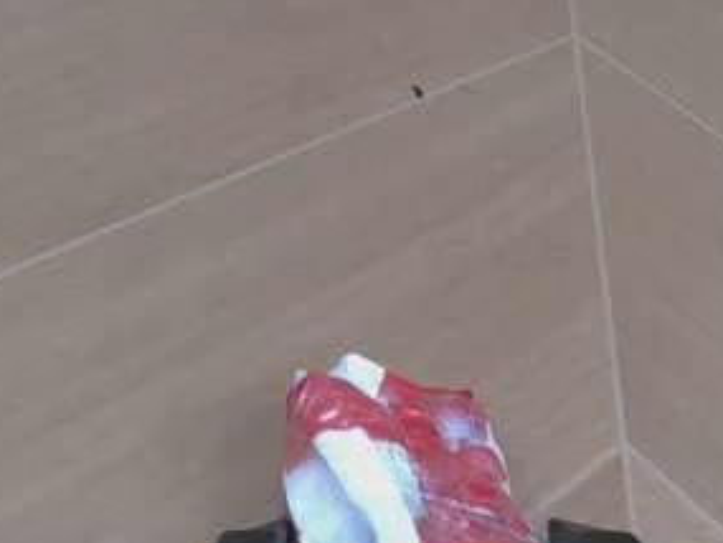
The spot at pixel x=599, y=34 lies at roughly 387 millimeters from the camera.
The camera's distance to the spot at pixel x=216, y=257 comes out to 277 millimeters.
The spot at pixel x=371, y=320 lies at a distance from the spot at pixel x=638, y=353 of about 75 millimeters.
